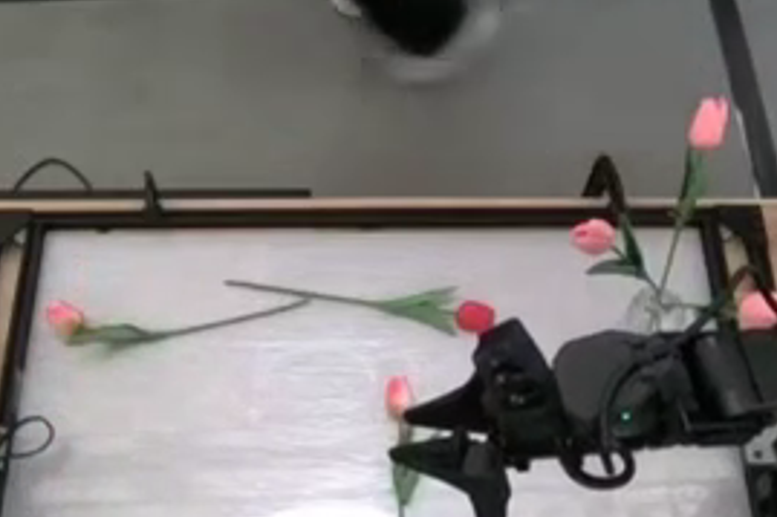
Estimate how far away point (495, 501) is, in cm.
63.6
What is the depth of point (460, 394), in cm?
75.0
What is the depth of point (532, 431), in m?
0.68
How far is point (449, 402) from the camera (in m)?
0.76
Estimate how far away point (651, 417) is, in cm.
61.6
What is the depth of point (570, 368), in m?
0.60
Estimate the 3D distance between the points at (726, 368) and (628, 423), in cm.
9.1
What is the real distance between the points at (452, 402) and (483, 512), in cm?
13.2
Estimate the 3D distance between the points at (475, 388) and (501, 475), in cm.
12.1
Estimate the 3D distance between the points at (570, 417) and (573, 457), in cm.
3.7
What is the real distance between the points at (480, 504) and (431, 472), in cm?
7.2
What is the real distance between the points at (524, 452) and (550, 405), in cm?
4.5
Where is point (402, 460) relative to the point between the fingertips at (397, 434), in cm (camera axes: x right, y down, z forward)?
0.3, 1.7, -3.2
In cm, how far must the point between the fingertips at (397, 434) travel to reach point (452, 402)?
5.3
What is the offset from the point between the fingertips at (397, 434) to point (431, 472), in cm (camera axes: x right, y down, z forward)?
2.5, 2.5, -4.2
